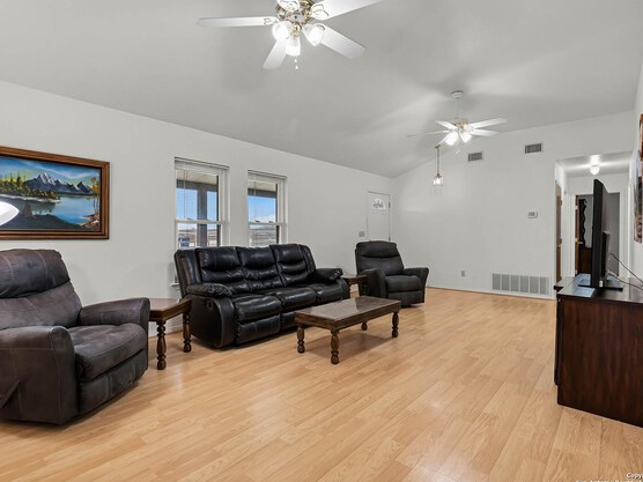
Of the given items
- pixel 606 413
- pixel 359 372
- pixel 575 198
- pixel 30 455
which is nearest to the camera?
pixel 30 455

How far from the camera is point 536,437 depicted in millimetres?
2051

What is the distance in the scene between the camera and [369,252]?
5.95 meters

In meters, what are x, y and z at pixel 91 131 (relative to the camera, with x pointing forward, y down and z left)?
(3.40, -1.11, 2.32)

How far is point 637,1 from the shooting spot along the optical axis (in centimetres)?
311

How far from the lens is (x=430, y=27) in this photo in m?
3.25

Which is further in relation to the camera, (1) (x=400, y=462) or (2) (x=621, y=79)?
(2) (x=621, y=79)

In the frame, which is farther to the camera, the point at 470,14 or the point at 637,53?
the point at 637,53

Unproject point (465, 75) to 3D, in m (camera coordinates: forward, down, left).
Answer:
(4.15, -1.93, -1.67)

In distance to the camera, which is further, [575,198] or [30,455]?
[575,198]

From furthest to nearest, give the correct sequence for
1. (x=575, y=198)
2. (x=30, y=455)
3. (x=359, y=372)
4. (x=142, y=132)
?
(x=575, y=198) > (x=142, y=132) > (x=359, y=372) > (x=30, y=455)

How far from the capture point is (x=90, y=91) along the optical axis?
10.6 feet

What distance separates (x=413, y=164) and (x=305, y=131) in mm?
3179

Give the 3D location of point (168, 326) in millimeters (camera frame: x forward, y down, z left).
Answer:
(4100, 1024, 1844)

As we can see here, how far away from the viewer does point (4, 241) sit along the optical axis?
9.54 ft

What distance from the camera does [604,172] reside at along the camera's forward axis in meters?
7.52

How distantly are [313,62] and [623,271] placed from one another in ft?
23.8

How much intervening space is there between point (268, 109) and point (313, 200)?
202 centimetres

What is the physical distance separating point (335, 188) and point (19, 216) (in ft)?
15.1

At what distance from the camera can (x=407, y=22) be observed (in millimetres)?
3162

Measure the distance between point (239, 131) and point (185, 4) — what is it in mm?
2024

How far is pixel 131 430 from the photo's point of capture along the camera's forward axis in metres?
2.02

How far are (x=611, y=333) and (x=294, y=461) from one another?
206cm
